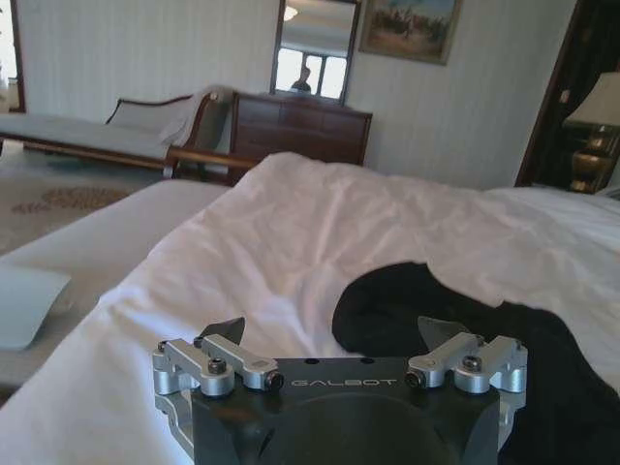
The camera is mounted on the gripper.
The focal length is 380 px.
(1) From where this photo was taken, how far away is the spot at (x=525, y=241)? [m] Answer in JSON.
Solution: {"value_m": 0.99}
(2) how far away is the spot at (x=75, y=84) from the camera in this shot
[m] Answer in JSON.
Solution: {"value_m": 3.60}
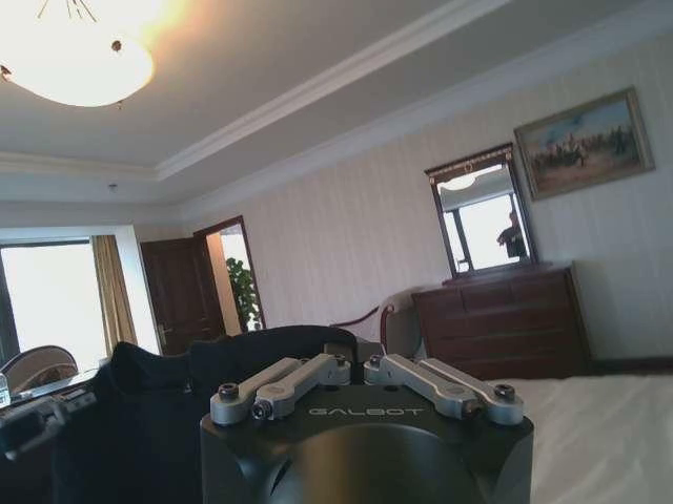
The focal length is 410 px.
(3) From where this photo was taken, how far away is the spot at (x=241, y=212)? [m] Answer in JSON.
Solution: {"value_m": 4.96}
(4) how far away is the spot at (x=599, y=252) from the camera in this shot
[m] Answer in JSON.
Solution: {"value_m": 3.02}
